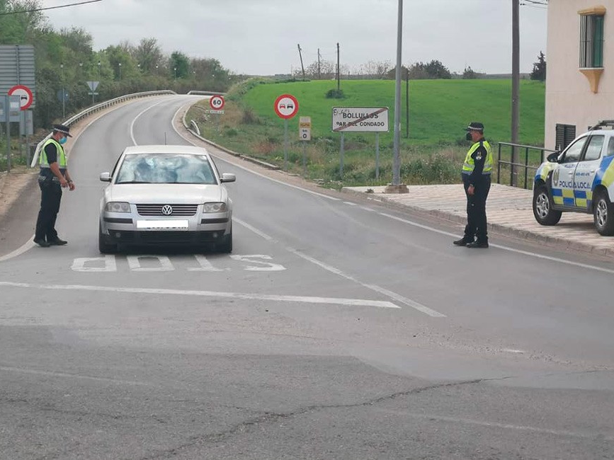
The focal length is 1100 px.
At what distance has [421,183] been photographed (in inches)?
1336

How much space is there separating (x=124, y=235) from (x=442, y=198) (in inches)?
505

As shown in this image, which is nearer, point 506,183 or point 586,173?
point 586,173

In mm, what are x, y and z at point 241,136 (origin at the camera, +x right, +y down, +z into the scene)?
(-3728, -5370, 62954)

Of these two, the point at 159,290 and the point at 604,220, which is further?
the point at 604,220

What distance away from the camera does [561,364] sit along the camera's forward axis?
829cm

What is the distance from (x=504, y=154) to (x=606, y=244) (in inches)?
1835

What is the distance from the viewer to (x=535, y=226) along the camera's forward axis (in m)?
19.7

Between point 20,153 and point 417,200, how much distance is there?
24.6m

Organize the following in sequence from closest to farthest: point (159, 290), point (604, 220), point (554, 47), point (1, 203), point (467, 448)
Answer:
point (467, 448)
point (159, 290)
point (604, 220)
point (1, 203)
point (554, 47)

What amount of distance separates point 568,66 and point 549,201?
18833 millimetres

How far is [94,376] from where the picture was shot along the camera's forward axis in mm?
7694

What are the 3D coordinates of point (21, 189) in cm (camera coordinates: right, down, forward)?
(-777, -111, 2997)

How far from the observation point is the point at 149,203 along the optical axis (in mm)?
15627

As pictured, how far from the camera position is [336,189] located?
3139cm

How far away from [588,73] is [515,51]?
8.96ft

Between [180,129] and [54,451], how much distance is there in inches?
2391

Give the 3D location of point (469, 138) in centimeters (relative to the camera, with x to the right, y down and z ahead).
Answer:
(242, -136, 1633)

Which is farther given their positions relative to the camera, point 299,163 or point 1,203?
point 299,163

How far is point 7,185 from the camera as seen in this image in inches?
1227

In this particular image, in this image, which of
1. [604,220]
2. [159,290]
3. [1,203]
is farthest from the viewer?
[1,203]

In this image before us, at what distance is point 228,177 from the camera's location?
55.4 feet

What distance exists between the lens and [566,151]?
64.1ft
